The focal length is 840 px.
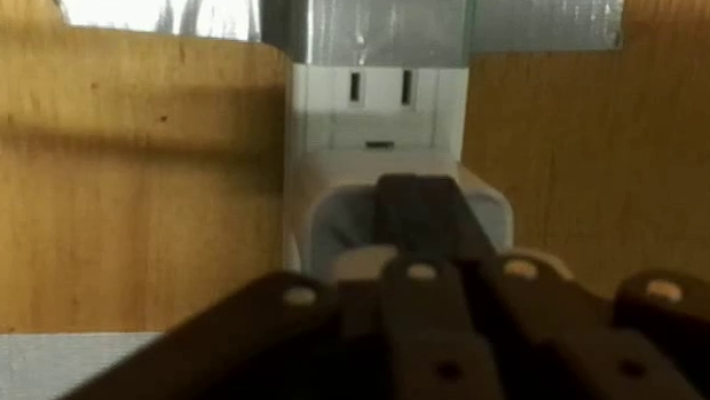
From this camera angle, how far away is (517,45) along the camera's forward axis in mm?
236

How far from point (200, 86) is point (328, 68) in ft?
0.139

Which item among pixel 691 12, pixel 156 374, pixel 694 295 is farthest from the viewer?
pixel 691 12

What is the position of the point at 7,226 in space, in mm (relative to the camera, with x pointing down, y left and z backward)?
(7, 99, -231)

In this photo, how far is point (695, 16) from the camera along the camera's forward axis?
241 mm

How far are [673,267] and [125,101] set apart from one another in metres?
0.171

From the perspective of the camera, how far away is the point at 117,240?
0.237 meters

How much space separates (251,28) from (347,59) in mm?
35

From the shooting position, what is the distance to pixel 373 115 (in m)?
0.209

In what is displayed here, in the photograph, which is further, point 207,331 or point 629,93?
point 629,93

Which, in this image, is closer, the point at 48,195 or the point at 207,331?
the point at 207,331

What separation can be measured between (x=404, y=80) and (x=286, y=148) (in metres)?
0.035

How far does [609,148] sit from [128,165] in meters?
0.138

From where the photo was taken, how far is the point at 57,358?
0.246 m

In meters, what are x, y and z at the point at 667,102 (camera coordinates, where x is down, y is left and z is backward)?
(-0.028, -0.088, -0.248)

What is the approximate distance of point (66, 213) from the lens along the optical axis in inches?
9.16

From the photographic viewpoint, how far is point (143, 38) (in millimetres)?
221

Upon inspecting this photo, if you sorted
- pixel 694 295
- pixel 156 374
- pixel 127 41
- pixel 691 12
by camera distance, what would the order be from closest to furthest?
pixel 156 374 < pixel 694 295 < pixel 127 41 < pixel 691 12

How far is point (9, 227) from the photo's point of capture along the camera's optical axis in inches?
9.12

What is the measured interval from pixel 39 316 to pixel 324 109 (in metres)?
0.108

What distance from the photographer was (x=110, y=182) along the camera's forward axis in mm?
232

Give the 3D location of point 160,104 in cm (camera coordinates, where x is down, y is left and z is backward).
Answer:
(-2.6, 5.3, -22.7)

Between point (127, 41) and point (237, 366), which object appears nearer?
point (237, 366)
